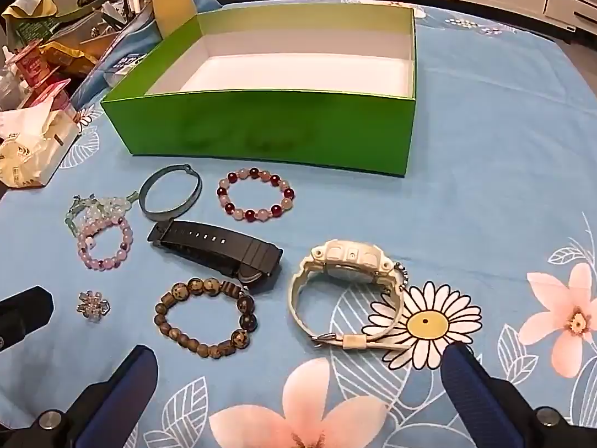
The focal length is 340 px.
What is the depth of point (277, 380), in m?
0.192
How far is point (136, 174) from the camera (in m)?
0.303
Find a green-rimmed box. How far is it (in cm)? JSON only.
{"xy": [307, 115], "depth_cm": 23.0}
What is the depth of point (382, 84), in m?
0.327
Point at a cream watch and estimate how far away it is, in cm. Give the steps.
Pixel: (344, 260)
Endpoints: (341, 346), (353, 241)
Size in the image = √((353 − 341)² + (346 − 241)²) = 106 px
Real size ≈ 5.8 cm
Distance = focal length × real size ÷ size in the image = 340 × 5.8 ÷ 106 = 18.6 cm
